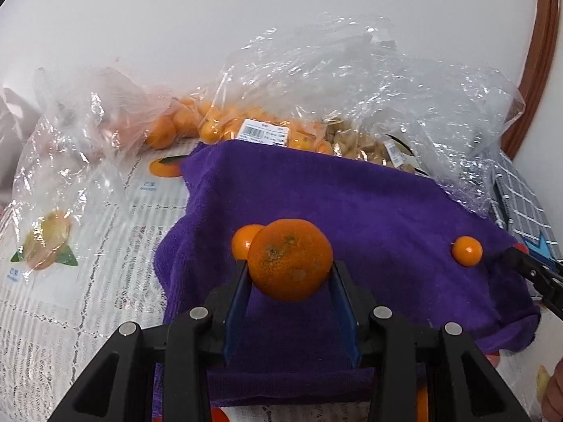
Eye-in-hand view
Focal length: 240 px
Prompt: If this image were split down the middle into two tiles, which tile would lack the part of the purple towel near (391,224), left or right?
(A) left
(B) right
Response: A

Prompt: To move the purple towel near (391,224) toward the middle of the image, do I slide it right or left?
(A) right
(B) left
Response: B

